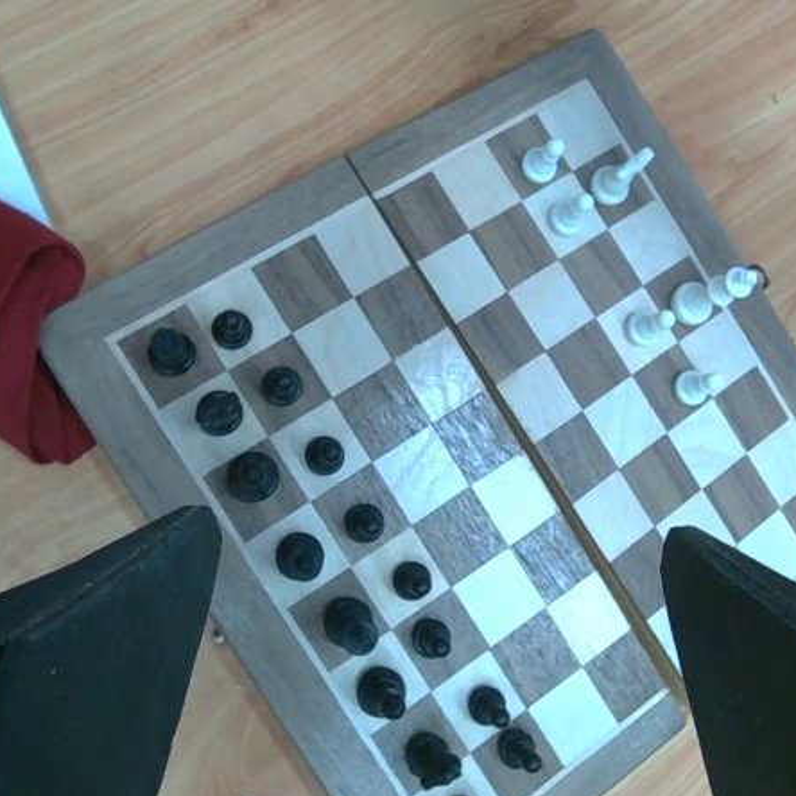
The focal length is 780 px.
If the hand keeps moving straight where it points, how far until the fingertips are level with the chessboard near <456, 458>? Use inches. The chessboard near <456, 458>: 4.8 in.
